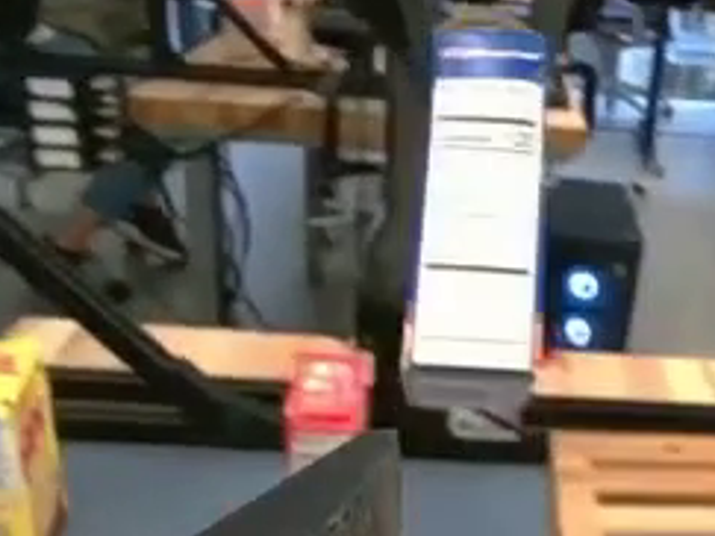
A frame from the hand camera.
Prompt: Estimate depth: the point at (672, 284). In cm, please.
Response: Approximately 303.1 cm.

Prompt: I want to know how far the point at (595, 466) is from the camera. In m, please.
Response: Approximately 0.417 m.

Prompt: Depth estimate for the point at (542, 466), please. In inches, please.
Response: Approximately 27.6 in.

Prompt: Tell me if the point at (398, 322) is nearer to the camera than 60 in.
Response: Yep.

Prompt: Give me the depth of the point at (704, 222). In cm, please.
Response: Approximately 359.6 cm.

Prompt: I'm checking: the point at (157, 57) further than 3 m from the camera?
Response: Nope.

